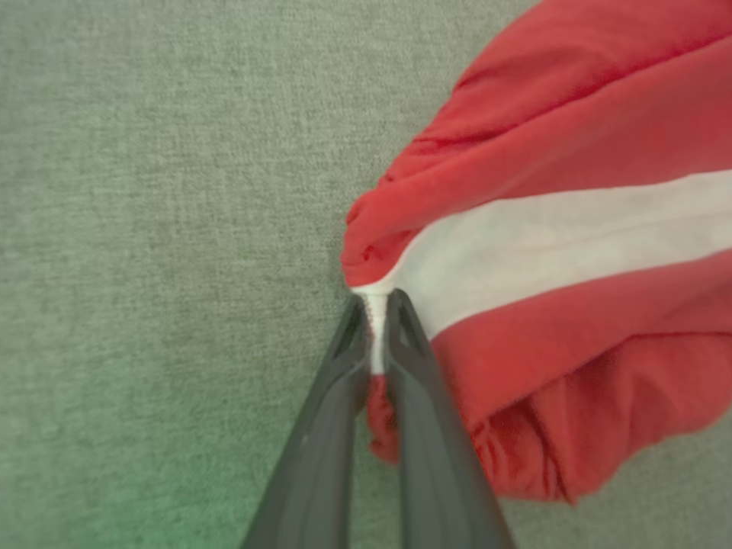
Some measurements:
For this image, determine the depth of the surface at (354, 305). 9.3 centimeters
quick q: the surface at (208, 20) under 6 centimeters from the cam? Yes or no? No
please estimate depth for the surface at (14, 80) 10.1 centimeters
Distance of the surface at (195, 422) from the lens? 8.8 centimeters
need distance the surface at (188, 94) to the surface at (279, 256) 5.5 centimeters
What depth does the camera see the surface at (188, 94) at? 10.8 centimeters
